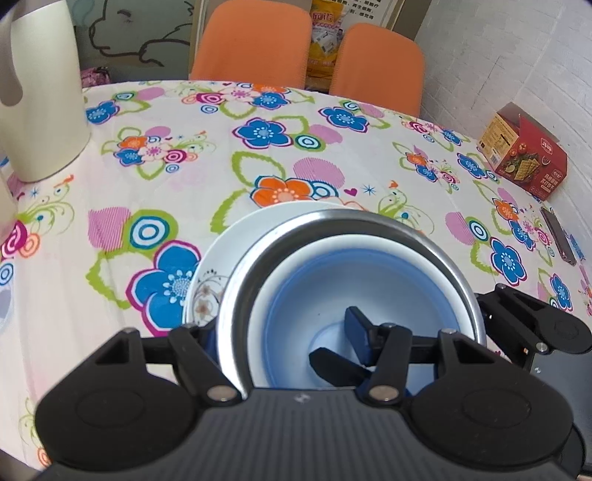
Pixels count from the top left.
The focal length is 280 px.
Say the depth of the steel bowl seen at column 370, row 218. about 6 in
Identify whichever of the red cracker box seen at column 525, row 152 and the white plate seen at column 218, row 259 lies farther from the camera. the red cracker box
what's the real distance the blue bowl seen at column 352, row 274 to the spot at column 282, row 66 about 33 in
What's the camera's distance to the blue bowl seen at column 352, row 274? about 6 in
